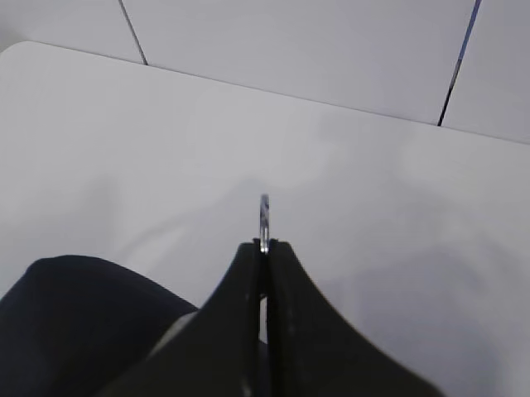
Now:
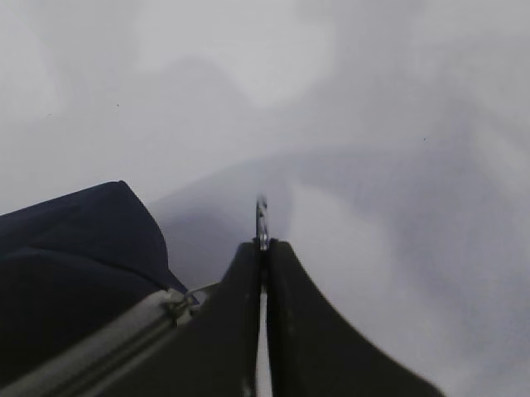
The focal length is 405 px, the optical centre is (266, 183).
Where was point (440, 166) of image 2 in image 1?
[414, 299]
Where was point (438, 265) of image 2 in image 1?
hidden
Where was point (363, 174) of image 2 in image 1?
[354, 301]
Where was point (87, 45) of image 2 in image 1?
[143, 182]
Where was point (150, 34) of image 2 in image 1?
[193, 178]
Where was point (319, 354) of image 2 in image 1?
on the gripper
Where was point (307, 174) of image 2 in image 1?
hidden
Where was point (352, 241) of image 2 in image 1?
hidden
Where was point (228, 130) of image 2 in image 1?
hidden
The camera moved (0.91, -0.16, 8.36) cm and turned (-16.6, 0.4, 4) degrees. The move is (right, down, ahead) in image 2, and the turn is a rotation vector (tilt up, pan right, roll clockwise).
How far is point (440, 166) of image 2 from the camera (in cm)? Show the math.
Match in image 1: (414, 299)
Lens distortion: small
Without the rotation = (414, 299) rotated by (16.6, -0.4, -4) degrees = (409, 169)
Shift in x = 409 - 440 = -31 px
Pixels from centre = 409 - 266 = 143 px
Depth = (focal length * move right - pixels from centre * move ahead) / shift = (405 * 0.91 - 143 * 8.36) / (-31) = (368.55 - 1195.48) / (-31) = -826.93 / (-31) = 26.7 cm
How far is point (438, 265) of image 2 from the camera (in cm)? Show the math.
Match in image 1: hidden, so can't triangulate
Estimated depth ≈ 24.4 cm
